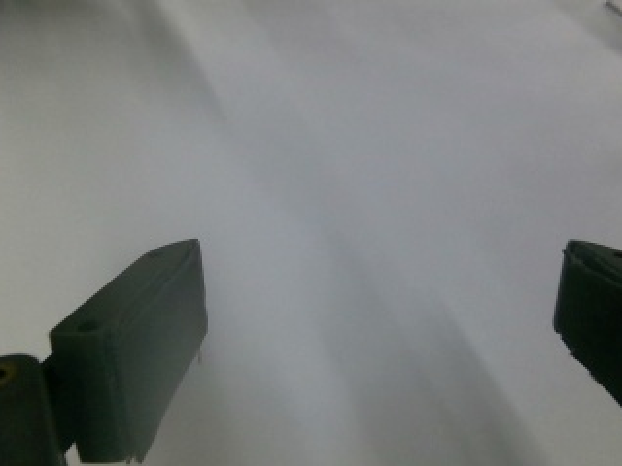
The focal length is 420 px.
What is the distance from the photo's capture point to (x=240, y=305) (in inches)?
6.15

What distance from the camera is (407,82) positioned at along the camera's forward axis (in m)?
0.206

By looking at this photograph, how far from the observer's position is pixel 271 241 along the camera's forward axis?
0.169m

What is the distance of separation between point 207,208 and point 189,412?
8.0 cm

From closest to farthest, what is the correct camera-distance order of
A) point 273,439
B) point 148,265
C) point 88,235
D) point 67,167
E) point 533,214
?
1. point 148,265
2. point 273,439
3. point 533,214
4. point 88,235
5. point 67,167

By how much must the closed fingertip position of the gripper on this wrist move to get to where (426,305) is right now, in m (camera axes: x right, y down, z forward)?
(0.023, 0.019, 0.035)

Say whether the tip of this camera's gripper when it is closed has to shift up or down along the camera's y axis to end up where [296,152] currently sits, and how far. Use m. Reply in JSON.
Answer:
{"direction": "up", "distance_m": 0.043}

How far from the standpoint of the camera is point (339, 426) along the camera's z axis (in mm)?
131

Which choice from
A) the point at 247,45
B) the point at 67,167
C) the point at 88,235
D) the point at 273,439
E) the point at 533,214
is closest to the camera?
the point at 273,439

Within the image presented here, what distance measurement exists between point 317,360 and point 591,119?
16.0cm

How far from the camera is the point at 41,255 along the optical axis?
0.587 ft

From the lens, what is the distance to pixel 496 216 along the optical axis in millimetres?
161

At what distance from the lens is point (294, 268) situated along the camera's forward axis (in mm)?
161

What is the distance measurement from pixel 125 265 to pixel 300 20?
0.167 meters

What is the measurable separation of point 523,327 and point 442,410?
0.132 feet

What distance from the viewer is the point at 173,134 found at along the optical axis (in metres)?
0.207

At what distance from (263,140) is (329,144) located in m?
0.031

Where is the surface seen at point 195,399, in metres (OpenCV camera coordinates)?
(-0.038, 0.054, 0.141)

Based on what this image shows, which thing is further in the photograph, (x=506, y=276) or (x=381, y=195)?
(x=381, y=195)

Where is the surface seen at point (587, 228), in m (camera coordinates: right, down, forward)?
(0.106, -0.002, 0.153)

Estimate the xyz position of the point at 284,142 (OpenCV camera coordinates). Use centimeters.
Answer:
(-1.2, -4.2, 19.5)

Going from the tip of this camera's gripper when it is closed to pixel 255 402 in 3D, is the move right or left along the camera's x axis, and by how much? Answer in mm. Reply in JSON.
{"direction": "left", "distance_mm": 35}

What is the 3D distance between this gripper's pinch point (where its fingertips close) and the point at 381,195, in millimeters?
67

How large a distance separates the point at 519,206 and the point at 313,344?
0.317ft

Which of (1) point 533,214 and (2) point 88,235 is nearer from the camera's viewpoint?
(1) point 533,214

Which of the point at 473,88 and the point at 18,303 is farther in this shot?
the point at 473,88

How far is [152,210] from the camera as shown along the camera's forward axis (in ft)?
0.605
